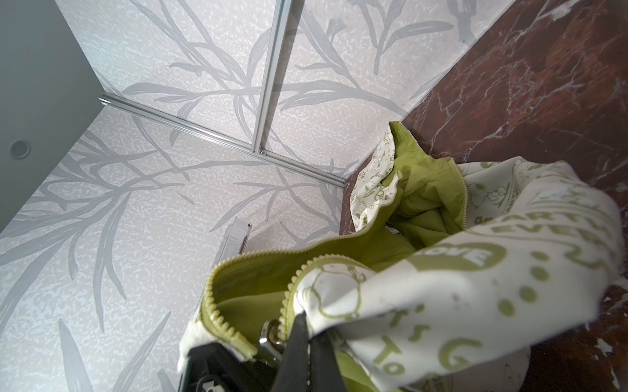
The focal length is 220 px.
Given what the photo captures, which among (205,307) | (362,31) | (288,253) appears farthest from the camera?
(362,31)

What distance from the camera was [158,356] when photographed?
588 millimetres

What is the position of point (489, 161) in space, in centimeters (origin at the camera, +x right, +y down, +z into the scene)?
(26.1, -4.7, 31.2)

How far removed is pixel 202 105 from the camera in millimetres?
756

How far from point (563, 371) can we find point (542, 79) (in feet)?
1.086

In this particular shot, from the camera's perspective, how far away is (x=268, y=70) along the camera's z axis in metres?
0.577

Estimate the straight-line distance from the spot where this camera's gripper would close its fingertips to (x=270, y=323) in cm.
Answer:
2.1

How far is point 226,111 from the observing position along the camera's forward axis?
763 millimetres

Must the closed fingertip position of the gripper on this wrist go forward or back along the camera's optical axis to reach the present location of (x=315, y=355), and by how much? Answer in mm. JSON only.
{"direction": "back", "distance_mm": 25}

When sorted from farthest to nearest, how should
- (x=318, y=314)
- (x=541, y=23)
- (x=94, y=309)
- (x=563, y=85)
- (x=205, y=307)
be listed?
1. (x=94, y=309)
2. (x=541, y=23)
3. (x=563, y=85)
4. (x=205, y=307)
5. (x=318, y=314)

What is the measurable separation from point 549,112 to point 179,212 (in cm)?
88.2

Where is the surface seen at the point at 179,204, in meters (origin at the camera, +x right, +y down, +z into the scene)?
(-0.431, 0.024, 0.748)

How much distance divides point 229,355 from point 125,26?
0.813 metres

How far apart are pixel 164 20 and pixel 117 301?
2.310ft

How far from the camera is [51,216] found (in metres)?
0.625

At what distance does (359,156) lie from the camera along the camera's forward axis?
0.839 m

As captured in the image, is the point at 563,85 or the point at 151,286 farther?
the point at 151,286

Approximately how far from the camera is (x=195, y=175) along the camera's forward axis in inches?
31.66

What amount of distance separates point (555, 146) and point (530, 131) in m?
0.041

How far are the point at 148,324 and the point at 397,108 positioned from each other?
90.4 cm

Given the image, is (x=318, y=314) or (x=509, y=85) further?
(x=509, y=85)

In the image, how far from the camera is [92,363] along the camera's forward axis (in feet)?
1.781

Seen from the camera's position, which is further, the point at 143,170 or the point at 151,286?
the point at 143,170

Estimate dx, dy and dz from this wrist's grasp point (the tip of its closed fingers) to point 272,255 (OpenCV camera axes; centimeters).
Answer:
(-2.0, -1.6, 4.5)

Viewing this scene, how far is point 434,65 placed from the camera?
0.525 meters

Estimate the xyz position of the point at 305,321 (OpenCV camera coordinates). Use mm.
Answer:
(0, 45, 85)

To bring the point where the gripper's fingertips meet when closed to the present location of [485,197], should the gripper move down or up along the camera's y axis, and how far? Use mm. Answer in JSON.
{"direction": "up", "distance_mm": 50}
